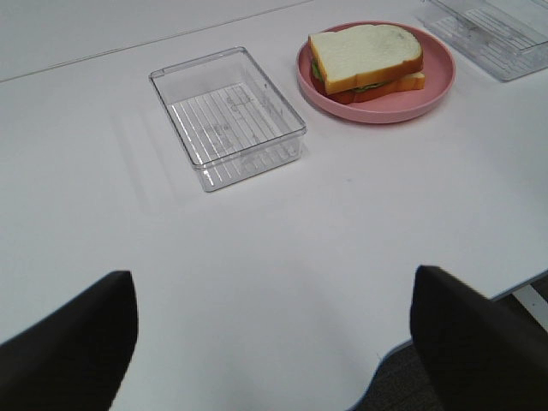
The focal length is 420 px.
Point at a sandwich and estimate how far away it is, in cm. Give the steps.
Position in the image: (362, 62)
Opposite edges: (311, 73), (422, 51)
Apparent size = sqrt((422 - 311)^2 + (73 - 51)^2) = 113 px
Actual size: about 14.2 cm
Depth = focal length * actual size / apparent size = 420 * 14.2 / 113 = 52.8 cm
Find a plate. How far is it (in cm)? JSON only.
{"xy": [402, 106], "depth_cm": 54.8}
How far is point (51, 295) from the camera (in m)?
0.396
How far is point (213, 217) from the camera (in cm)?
44.9
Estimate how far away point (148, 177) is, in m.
0.490
